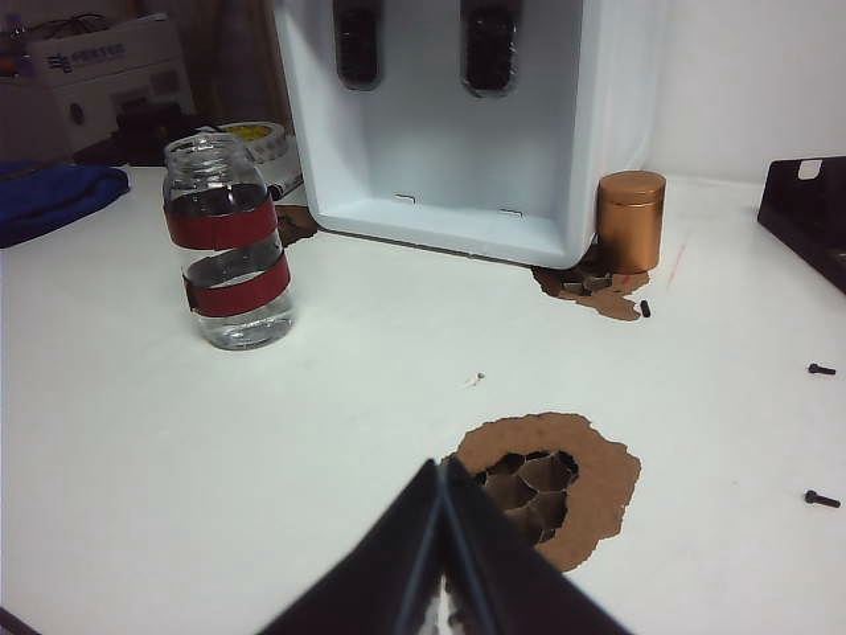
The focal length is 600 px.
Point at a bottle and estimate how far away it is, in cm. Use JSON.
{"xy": [218, 205], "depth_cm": 34.6}
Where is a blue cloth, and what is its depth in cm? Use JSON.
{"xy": [45, 199], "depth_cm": 62.1}
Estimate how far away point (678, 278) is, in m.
0.450
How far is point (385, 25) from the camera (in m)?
0.449
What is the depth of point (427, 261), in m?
0.494
